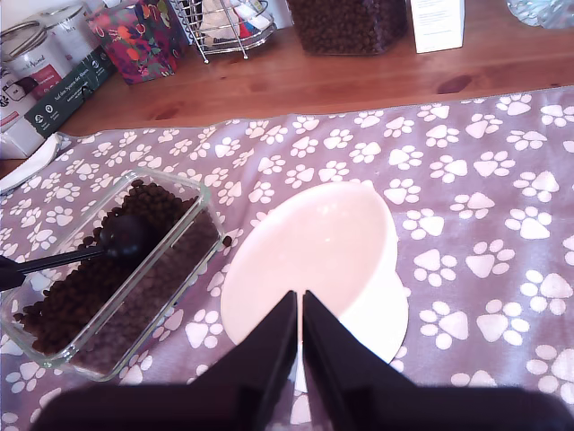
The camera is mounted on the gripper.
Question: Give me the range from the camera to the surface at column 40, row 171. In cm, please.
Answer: 60.8

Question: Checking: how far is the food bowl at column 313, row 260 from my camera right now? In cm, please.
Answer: 26.2

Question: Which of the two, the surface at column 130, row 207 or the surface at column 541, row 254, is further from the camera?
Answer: surface at column 130, row 207

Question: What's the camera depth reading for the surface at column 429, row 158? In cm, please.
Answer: 38.2

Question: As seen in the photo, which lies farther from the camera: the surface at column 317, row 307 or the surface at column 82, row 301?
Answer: surface at column 82, row 301

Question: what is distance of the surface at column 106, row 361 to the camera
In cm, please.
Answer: 31.1

